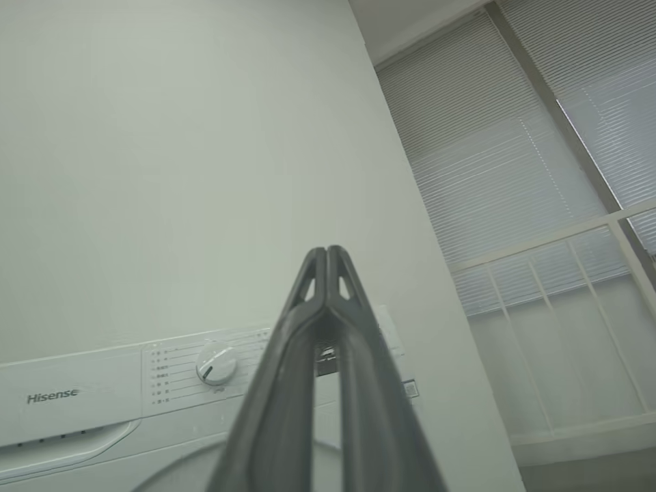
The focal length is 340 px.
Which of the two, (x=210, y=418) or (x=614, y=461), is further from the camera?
(x=614, y=461)

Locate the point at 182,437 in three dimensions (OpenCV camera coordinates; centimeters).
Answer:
(-18.8, 24.8, 43.8)

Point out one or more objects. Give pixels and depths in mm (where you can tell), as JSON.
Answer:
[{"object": "control panel", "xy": [55, 395], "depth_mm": 418}, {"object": "window blinds", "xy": [615, 124]}, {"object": "white railing", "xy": [635, 219]}]

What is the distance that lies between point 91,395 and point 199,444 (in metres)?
0.152

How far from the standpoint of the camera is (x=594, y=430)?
1.607 meters

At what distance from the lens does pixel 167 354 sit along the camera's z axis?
48.4 cm

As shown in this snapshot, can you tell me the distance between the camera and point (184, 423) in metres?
0.446

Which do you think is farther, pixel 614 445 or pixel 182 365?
pixel 614 445

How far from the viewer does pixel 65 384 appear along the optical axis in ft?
1.401

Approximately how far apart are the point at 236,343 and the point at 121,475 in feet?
0.665

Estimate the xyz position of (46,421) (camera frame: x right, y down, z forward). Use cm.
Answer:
(-34.1, 21.2, 40.2)

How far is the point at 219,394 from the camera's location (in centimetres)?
47.3

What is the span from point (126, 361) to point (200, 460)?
166mm

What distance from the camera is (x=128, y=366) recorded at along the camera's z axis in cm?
46.0

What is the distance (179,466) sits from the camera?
43.1cm

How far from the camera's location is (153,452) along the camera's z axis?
1.384ft

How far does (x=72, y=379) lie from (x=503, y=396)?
1907mm
